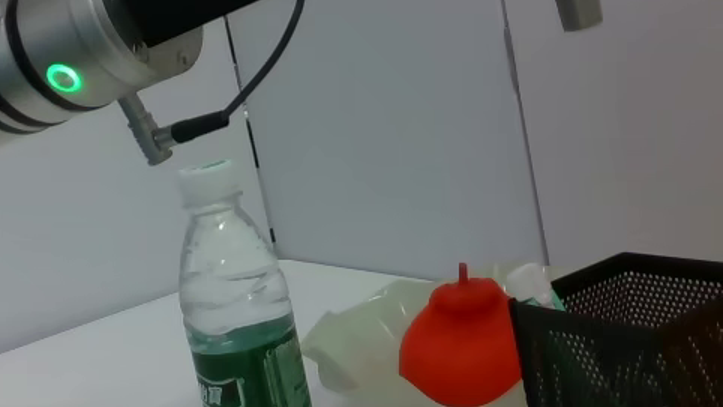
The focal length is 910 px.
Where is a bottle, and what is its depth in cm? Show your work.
Pixel: (234, 295)
Edge pixels: (189, 339), (293, 317)
Size in the image = √((293 - 189)² + (339 - 317)²) = 106 px
Real size ≈ 5.8 cm
Depth = focal length × real size / size in the image = 910 × 5.8 / 106 = 49.8 cm
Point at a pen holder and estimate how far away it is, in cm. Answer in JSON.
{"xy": [621, 368], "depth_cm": 33.8}
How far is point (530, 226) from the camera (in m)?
0.714
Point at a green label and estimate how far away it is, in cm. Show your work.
Pixel: (254, 392)
Edge pixels: (204, 405), (304, 380)
Size in the image = √((304 - 204)² + (405 - 380)²) = 103 px
Real size ≈ 5.7 cm
Depth = focal length × real size / size in the image = 910 × 5.7 / 103 = 50.4 cm
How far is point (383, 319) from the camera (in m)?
0.614
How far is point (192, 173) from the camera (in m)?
0.484
